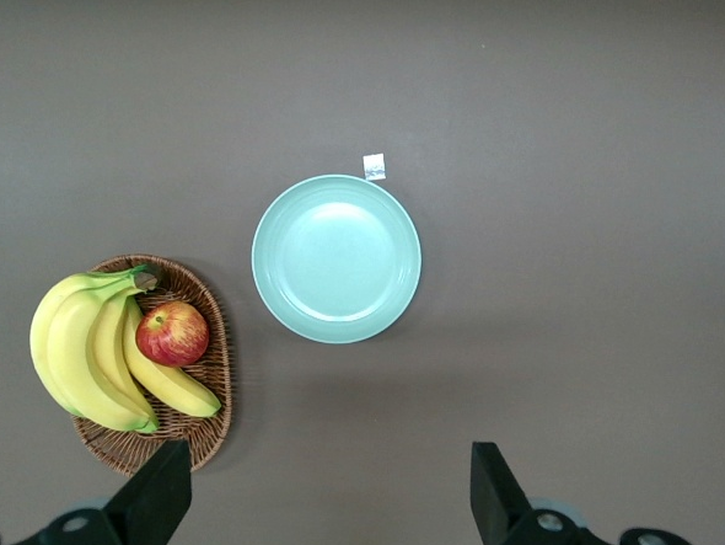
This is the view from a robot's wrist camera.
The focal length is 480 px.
Please tell me the depth of the point at column 689, row 134 as seen from the camera.
Approximately 54.1 centimetres
checking depth order, the point at column 669, row 502 or the point at column 124, row 533 nearer the camera?
The point at column 124, row 533
How far is the point at column 356, row 213 from me, looking through this camera?
Approximately 56.6 centimetres
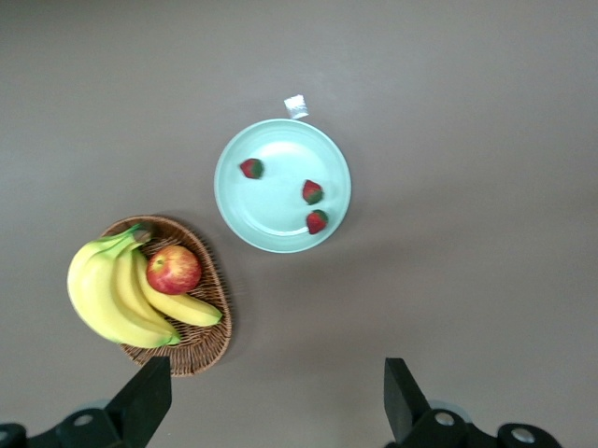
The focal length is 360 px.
Please tell me the depth of the point at column 319, row 167 as seen from the camera.
Approximately 53.8 centimetres
checking depth order, the point at column 391, row 71 or the point at column 542, row 385 nearer the camera?
The point at column 391, row 71
How far is the point at column 176, row 126 from me, looking through this camera?
Approximately 54.4 centimetres
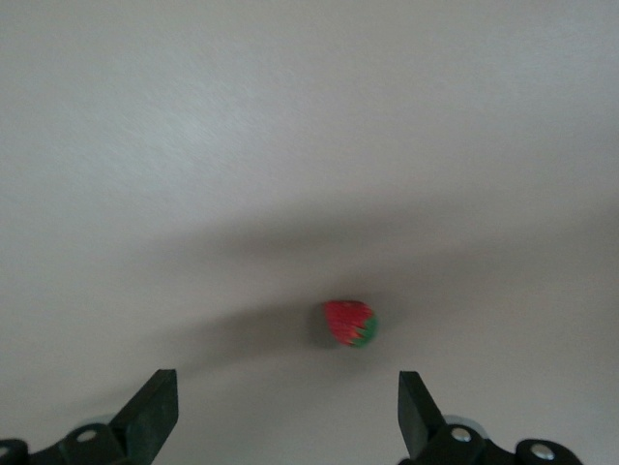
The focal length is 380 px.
Please tell me the depth of the point at column 421, row 159 as seen from the camera.
Approximately 26.0 centimetres
How far is the point at column 69, row 184 from me, looking through this camera?
Approximately 22.9 centimetres
